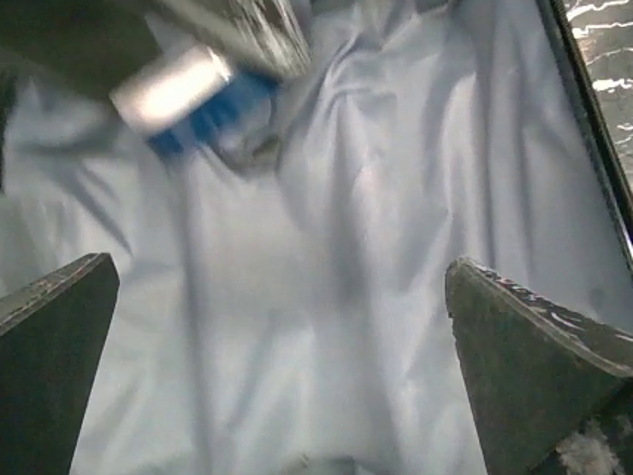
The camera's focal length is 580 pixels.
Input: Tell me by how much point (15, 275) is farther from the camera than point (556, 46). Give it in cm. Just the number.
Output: 15.7
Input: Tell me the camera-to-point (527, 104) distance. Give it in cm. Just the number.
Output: 29.5
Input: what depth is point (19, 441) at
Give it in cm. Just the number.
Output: 9.9
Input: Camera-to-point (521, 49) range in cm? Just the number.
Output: 29.5
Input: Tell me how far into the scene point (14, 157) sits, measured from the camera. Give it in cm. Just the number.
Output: 45.1
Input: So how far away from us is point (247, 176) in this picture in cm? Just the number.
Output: 43.8
